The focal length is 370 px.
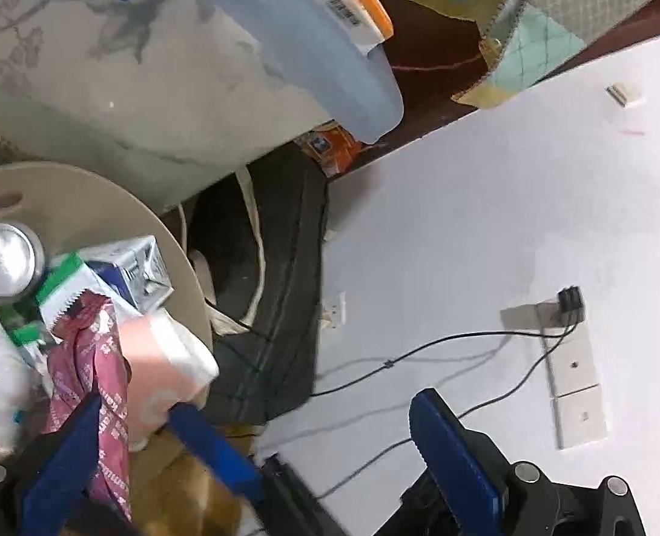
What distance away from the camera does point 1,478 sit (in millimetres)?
46

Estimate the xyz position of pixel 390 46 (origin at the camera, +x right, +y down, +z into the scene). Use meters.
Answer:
(0.168, -0.538, 0.785)

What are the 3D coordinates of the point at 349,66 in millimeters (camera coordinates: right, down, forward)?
(14, -107, 178)

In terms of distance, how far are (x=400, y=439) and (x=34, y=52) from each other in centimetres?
74.7

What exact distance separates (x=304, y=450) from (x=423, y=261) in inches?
19.39

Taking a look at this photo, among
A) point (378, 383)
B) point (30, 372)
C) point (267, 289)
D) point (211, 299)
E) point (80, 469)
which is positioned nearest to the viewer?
point (80, 469)

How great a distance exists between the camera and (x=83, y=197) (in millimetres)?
217

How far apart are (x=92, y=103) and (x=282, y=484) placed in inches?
10.05

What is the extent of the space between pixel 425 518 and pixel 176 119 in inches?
10.27

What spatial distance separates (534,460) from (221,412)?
0.521 meters

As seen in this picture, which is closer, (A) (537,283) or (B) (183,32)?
(B) (183,32)

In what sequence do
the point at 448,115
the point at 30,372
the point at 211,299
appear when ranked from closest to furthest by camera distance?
the point at 30,372, the point at 211,299, the point at 448,115

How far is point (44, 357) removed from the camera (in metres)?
0.145

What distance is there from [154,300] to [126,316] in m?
0.034

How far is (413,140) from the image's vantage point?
1.027m

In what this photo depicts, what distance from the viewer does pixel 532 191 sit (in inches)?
28.22

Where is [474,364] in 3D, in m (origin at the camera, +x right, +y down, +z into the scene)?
(0.272, 0.170, 0.635)

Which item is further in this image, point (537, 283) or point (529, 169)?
point (529, 169)

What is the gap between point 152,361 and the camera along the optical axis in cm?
18.8

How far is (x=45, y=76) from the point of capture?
0.525 feet

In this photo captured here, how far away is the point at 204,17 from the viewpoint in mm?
151

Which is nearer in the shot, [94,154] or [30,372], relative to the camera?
[30,372]

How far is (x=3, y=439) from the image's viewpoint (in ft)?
0.375
